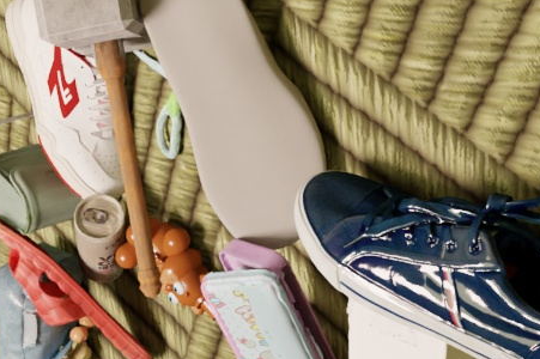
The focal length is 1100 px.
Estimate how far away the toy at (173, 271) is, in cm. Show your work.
Opposite edges: (116, 249), (210, 312)
Actual span ~ 11.9 cm
Apparent span = sqrt((210 - 116)**2 + (312 - 249)**2) = 113 px
Distance = focal length * actual span / apparent span = 1100 * 11.9 / 113 = 115.8 cm
